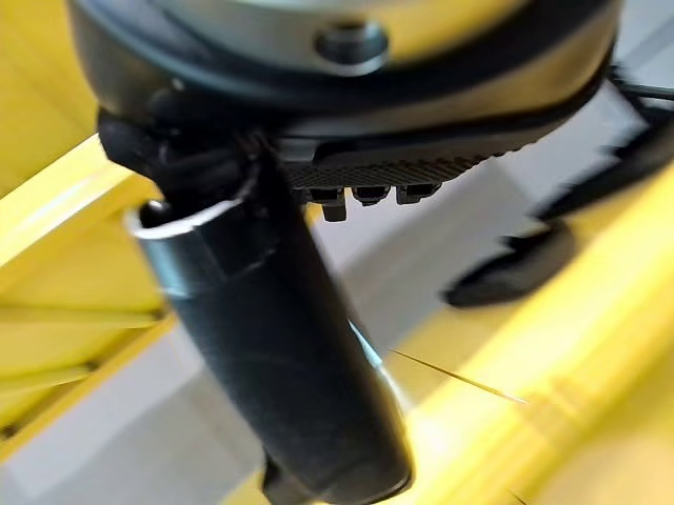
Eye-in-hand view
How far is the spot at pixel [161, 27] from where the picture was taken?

45 millimetres.

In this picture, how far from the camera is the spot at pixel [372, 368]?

86 millimetres.

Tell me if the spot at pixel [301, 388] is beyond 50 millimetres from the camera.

Yes.

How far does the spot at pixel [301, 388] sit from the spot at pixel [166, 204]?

50 millimetres.

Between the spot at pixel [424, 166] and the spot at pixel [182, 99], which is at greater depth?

The spot at pixel [424, 166].

